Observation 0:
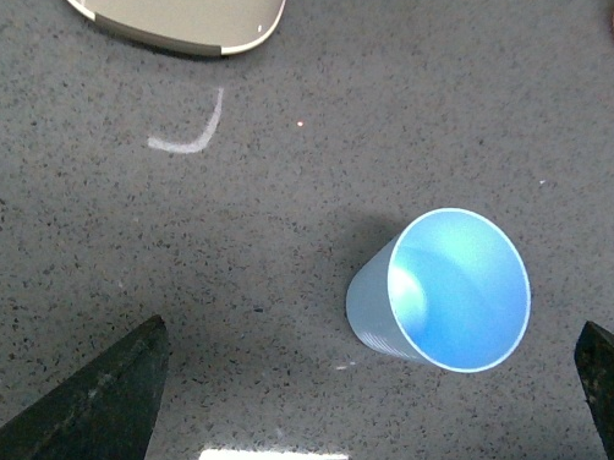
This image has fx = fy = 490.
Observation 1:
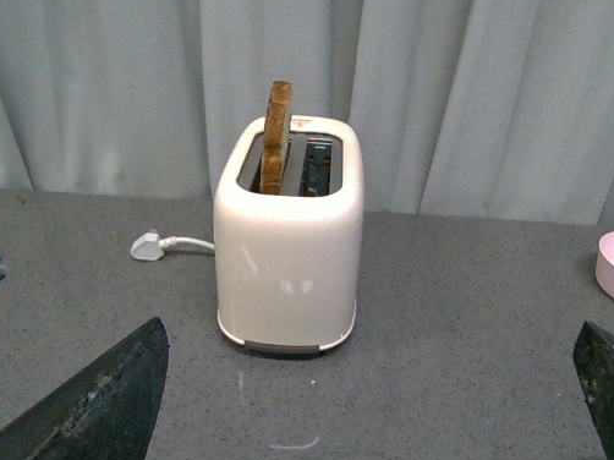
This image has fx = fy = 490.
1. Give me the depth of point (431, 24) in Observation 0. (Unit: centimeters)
roughly 37.5 centimetres
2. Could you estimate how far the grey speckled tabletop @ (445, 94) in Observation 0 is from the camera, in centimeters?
roughly 35.9 centimetres
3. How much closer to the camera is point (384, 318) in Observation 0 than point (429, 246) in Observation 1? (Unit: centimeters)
41.5 centimetres
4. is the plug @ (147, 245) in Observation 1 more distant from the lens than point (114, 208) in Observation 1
no
